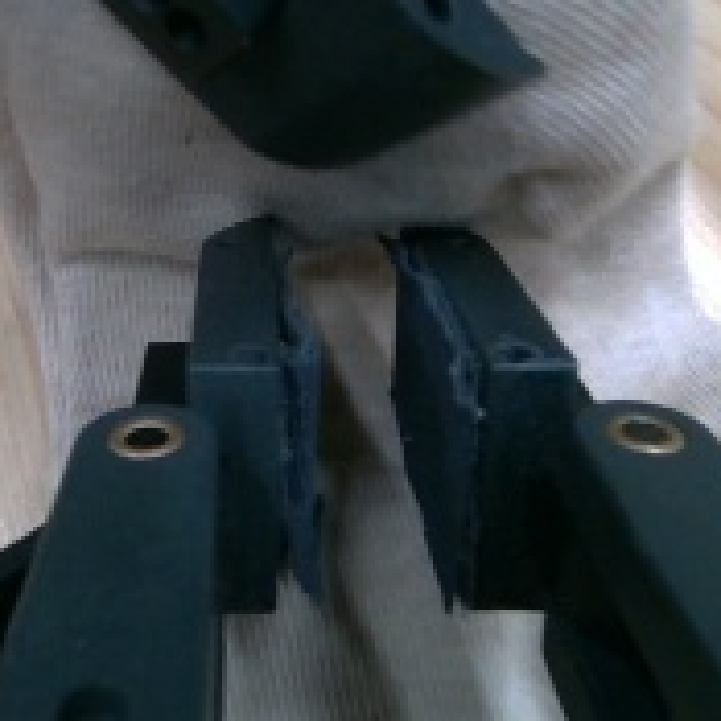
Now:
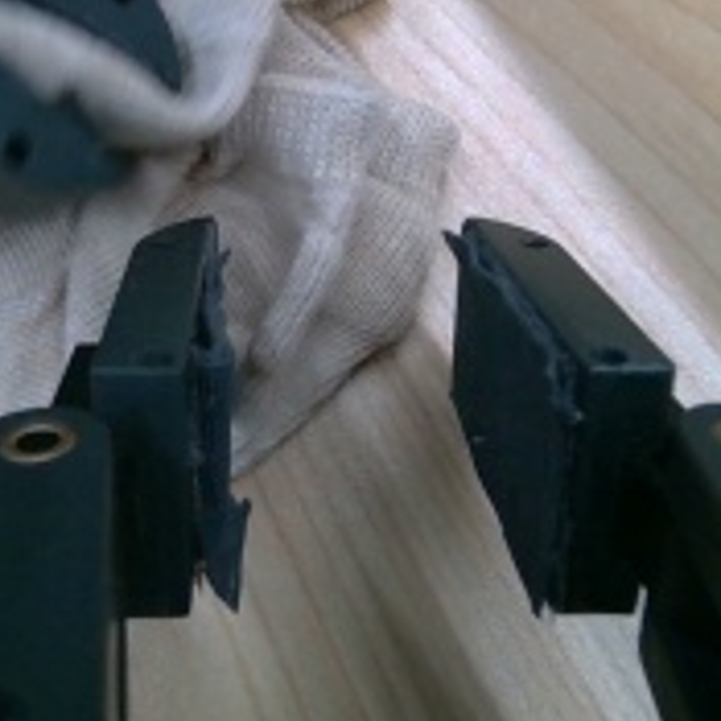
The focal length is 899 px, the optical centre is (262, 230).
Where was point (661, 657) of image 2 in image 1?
on the gripper
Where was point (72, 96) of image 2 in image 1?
moved
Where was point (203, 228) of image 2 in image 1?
on the gripper
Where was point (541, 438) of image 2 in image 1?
on the gripper
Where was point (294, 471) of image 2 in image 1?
out of view
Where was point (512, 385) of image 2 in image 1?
on the gripper
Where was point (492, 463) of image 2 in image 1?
on the gripper
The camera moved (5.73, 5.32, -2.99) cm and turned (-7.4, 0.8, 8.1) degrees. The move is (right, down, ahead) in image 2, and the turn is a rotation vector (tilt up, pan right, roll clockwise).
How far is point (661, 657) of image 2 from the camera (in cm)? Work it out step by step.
Match in image 1: it moves with the camera, so can't triangulate
Depth by eye ≈ 6.3 cm
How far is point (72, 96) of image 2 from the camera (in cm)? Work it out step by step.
Match in image 1: it moved, so can't triangulate
Depth by eye ≈ 8.6 cm
